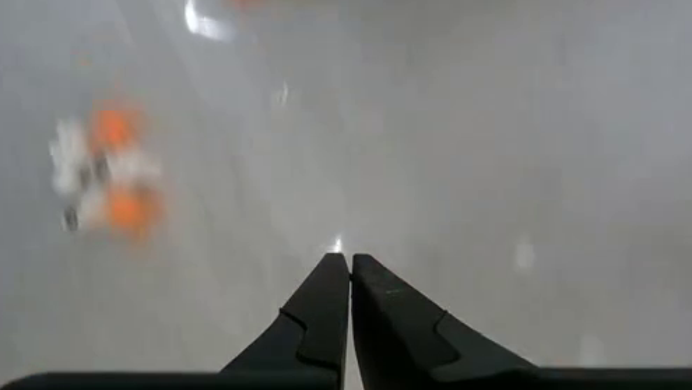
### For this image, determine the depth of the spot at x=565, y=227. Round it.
18 centimetres

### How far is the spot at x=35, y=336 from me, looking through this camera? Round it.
21 centimetres

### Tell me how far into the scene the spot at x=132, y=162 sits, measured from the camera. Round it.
21 centimetres

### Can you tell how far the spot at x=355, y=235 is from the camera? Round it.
19 centimetres

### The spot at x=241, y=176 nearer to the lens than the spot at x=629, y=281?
nope

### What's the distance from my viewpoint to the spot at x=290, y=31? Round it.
21 centimetres

